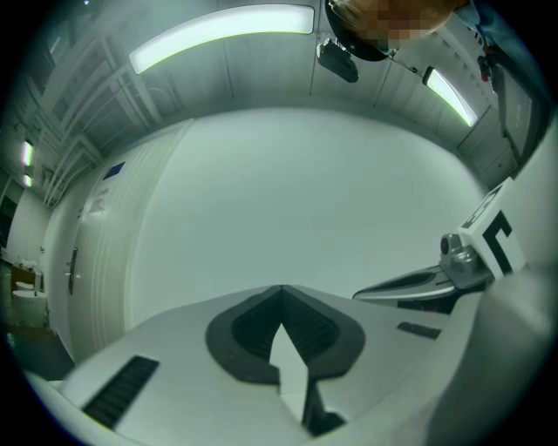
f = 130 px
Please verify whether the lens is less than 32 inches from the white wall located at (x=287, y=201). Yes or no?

yes

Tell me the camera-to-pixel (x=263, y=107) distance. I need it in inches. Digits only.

26.4

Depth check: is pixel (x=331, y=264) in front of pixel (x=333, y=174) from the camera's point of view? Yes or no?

yes

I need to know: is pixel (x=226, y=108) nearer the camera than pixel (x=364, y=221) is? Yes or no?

no

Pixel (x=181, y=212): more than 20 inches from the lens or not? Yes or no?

no

